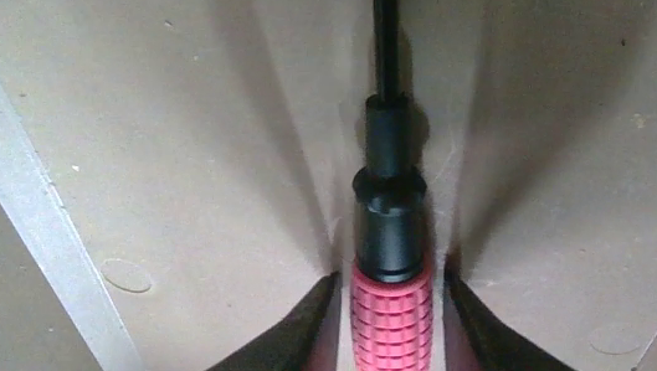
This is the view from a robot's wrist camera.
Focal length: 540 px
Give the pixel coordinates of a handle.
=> (391, 344)
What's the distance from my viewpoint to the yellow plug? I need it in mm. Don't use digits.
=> Yellow plug not visible.
